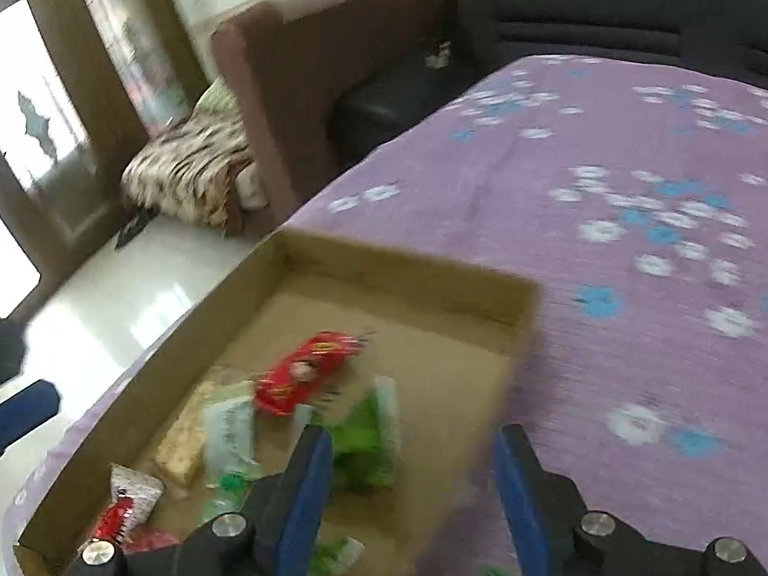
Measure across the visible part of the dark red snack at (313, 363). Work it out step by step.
Physical size ≈ 6.8 cm
Edge pixels: (260, 407), (349, 335)
Size in pixels = √((349 − 260)² + (407 − 335)²) = 114 px
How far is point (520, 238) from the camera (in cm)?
31.9
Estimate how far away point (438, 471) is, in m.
0.214
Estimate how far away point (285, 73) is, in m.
1.151
